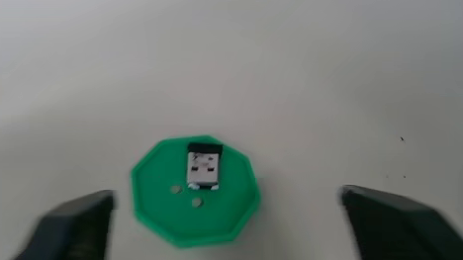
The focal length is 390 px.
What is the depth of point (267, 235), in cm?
14.1
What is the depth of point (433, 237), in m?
0.069
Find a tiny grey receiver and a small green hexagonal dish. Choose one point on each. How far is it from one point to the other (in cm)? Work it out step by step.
Tiny grey receiver: at (204, 167), depth ≈ 15.2 cm
Small green hexagonal dish: at (194, 193), depth ≈ 14.8 cm
Difference across the image ≈ 1.0 cm
Depth difference = 15.2 − 14.8 = 0.4 cm
Distance = √(difference across the image² + depth difference²) = √(1.0² + 0.4²) = 1.1 cm
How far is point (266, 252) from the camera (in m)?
0.137
